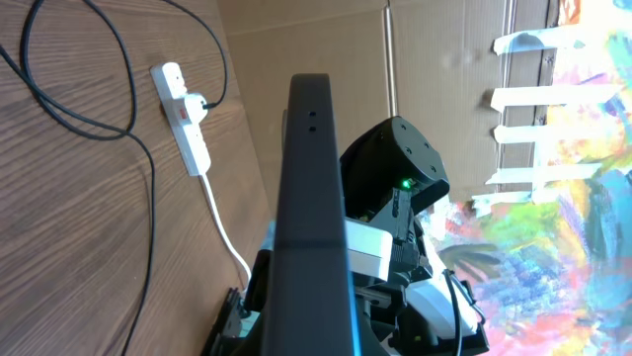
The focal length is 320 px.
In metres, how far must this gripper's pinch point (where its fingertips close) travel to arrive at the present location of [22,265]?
0.357

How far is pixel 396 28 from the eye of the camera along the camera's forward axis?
0.845m

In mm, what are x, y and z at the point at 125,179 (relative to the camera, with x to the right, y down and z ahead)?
(-273, 1, 455)

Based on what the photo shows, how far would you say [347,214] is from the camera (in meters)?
0.249

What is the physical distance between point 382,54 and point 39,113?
763 millimetres

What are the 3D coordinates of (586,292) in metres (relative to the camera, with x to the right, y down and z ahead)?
(0.995, 0.420, 1.174)

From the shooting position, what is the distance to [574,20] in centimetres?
80.0

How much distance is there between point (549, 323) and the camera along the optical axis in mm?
1257

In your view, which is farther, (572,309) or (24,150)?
(572,309)

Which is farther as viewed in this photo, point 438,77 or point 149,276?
point 438,77

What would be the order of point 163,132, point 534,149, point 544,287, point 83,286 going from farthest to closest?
point 544,287, point 534,149, point 163,132, point 83,286

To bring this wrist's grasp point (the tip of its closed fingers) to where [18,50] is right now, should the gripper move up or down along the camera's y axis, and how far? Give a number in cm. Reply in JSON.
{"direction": "up", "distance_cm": 16.5}

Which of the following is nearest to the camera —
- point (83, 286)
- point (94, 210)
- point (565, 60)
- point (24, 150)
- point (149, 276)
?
point (24, 150)

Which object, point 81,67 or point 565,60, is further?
point 565,60

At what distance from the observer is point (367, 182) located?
0.233 metres

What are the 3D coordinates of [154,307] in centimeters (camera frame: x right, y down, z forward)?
(-24.5, 19.4, 48.1)

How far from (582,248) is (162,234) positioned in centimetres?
130.6

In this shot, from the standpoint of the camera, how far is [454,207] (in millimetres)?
1051

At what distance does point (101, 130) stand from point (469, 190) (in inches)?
38.66

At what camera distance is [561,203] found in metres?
1.023

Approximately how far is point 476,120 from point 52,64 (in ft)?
3.107

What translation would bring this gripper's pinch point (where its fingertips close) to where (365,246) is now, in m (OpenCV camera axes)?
(0.024, -0.001, 0.058)

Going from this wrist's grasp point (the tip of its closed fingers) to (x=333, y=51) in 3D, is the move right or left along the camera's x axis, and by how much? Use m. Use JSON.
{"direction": "right", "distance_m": 0.046}

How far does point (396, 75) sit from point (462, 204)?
0.473m

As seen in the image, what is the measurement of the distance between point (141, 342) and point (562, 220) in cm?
122.0

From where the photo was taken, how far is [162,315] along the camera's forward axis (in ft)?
1.627

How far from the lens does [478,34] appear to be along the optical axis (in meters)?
0.832
